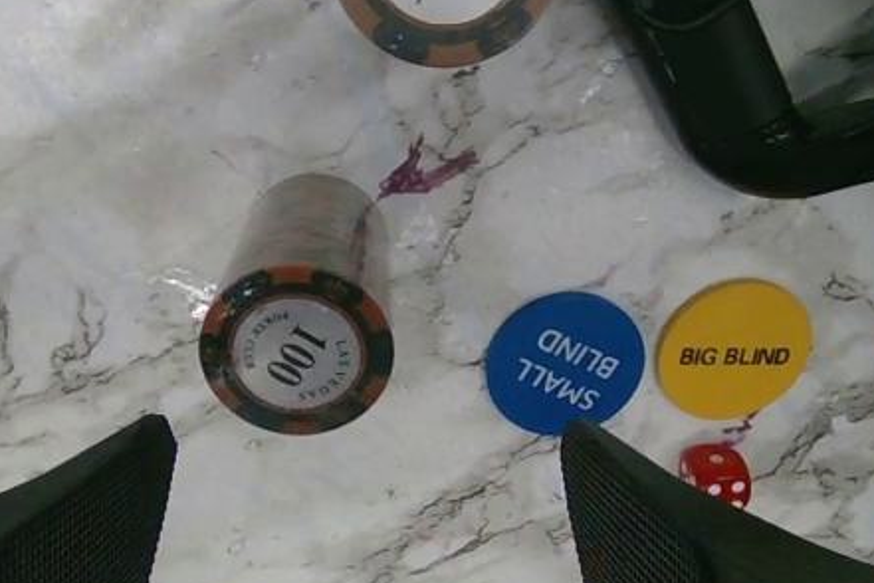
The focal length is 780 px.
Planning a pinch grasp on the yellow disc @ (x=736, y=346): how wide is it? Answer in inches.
1.9 in
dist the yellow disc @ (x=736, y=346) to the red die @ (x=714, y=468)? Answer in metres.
0.041 m
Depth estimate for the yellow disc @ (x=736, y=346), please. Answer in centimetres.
23.6 cm
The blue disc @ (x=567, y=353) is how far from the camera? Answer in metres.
0.235 m
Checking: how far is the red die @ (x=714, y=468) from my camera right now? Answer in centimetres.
24.7 cm
